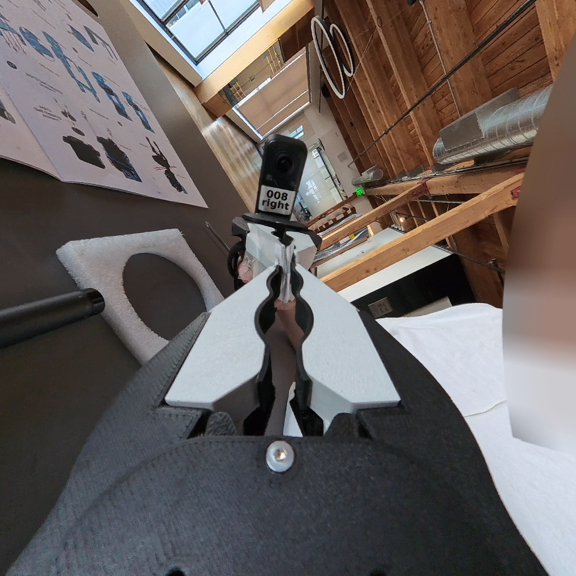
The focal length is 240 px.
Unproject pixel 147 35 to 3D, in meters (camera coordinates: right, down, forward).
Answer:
(-2.090, -3.757, 3.601)

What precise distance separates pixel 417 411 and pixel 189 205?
344mm

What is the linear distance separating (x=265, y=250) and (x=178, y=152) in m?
0.313

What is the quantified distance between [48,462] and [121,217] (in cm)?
17.5

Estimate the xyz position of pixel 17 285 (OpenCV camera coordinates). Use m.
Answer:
(-0.138, -0.001, 0.124)

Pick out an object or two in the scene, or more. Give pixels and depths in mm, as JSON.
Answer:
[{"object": "white-shirted person", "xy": [452, 358], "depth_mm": 269}, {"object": "dark table", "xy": [46, 405], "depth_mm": 112}]

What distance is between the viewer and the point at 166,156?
0.333 meters

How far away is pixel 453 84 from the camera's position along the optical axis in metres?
2.789

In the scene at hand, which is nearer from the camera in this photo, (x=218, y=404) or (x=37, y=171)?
(x=218, y=404)

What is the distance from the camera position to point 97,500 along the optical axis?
0.146ft

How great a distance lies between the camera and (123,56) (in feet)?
1.186

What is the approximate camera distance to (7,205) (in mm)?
136

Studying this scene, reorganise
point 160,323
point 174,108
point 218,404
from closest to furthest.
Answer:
point 218,404 → point 160,323 → point 174,108

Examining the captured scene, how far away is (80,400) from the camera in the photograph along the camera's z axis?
0.124 metres

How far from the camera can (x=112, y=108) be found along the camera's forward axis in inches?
10.65

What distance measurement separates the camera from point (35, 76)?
0.194 metres

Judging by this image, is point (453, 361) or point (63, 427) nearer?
point (63, 427)

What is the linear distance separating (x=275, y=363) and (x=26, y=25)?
1.352ft
